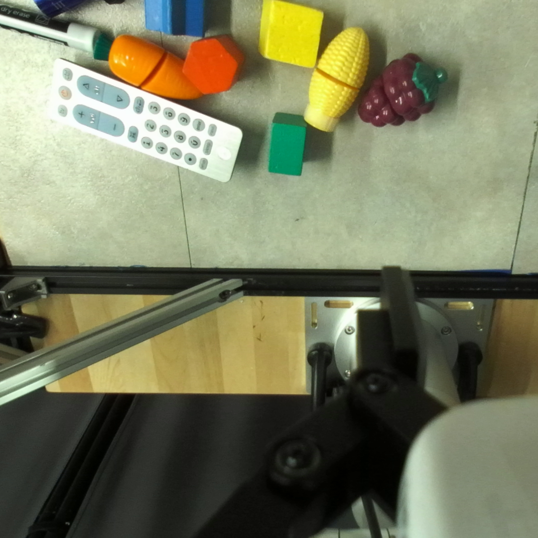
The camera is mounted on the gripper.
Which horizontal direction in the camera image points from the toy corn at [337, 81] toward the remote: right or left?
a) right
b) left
b
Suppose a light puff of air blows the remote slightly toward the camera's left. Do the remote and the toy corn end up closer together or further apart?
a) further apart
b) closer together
a
